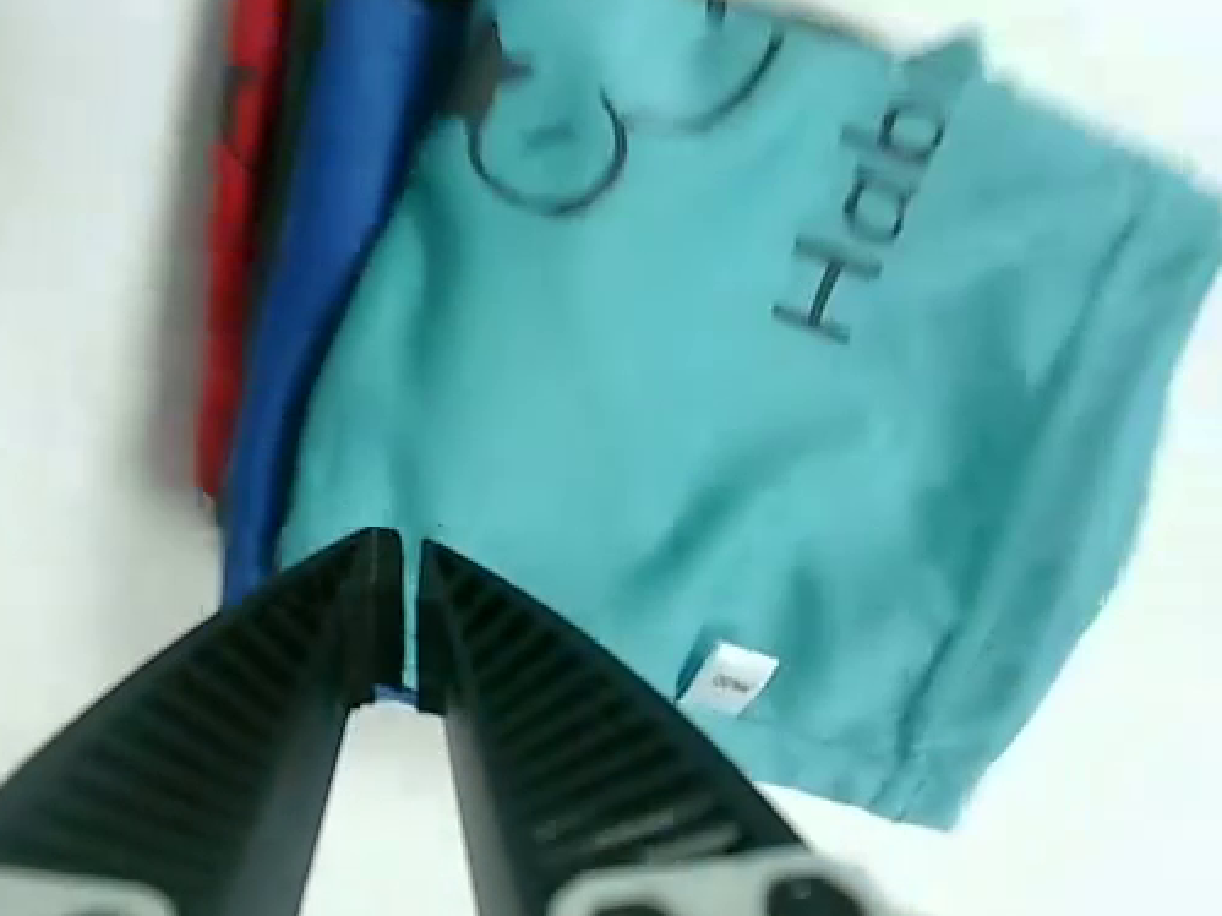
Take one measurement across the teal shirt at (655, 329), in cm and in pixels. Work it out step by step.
True span ≈ 16.8 cm
Opposite edges: (387, 227), (1140, 514)
Apparent span = √((1140 - 387)² + (514 - 227)²) = 806 px
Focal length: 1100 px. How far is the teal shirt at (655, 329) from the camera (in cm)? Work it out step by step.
Distance from the camera = focal length × true span / apparent span = 1100 × 16.8 / 806 = 22.9 cm
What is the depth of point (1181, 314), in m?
0.230
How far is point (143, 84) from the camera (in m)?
0.253
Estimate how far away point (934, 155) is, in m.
0.227
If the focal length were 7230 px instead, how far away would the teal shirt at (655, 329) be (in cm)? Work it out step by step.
Distance from the camera = focal length × true span / apparent span = 7230 × 16.8 / 806 = 150.7 cm
